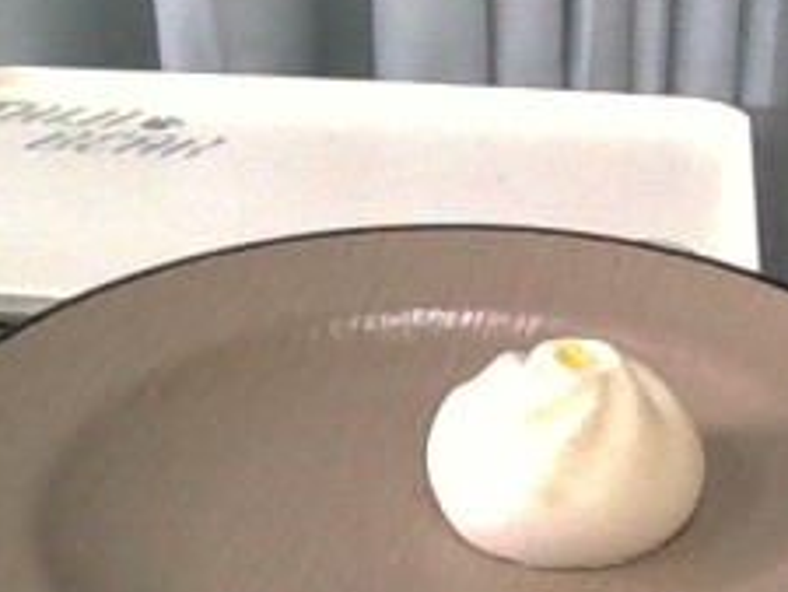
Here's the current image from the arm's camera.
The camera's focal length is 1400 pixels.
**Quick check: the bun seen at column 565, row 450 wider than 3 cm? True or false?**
true

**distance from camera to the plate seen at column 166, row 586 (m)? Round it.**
The plate seen at column 166, row 586 sits about 0.28 m away.

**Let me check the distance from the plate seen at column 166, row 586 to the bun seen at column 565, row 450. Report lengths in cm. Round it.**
Best guess: 8 cm.

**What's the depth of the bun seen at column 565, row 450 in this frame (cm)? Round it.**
Maybe 27 cm.

